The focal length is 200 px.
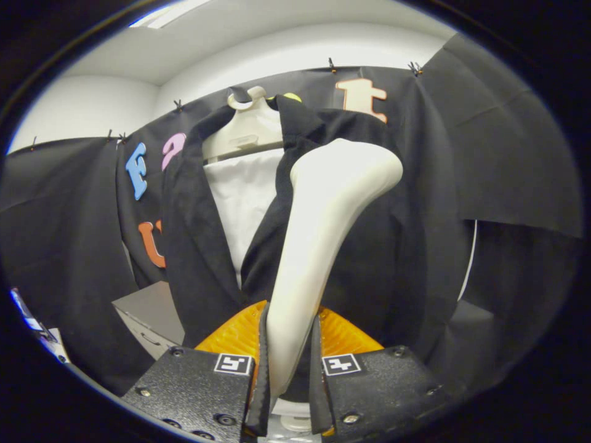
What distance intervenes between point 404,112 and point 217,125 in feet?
2.189

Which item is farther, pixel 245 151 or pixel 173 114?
pixel 173 114

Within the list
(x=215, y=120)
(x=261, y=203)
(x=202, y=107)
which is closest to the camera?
(x=261, y=203)

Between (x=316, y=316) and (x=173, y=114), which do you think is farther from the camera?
(x=173, y=114)

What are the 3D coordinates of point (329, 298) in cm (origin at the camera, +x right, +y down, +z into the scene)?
(3.9, 10.1, 21.0)

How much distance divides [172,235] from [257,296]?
0.557ft

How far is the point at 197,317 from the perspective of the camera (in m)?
0.246

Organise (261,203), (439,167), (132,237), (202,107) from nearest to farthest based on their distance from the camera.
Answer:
(261,203) → (439,167) → (202,107) → (132,237)

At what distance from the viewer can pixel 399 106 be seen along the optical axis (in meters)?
0.548

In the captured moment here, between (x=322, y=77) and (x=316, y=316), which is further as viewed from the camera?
(x=322, y=77)

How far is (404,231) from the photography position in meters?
0.200

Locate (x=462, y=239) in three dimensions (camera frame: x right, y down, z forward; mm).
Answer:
(614, 71, 530)

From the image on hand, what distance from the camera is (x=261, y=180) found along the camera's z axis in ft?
0.775

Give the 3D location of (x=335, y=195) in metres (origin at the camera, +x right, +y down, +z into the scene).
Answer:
(0.022, -0.017, 0.107)

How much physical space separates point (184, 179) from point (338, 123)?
22.7 centimetres

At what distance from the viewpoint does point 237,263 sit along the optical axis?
0.775 feet

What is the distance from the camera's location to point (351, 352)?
2.69 inches

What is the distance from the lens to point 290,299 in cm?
10.4

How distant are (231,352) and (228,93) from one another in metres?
1.039

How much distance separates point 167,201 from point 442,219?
0.778 metres

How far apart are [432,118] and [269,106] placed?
651 mm

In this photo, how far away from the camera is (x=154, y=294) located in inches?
23.19

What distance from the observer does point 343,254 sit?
20.8 centimetres
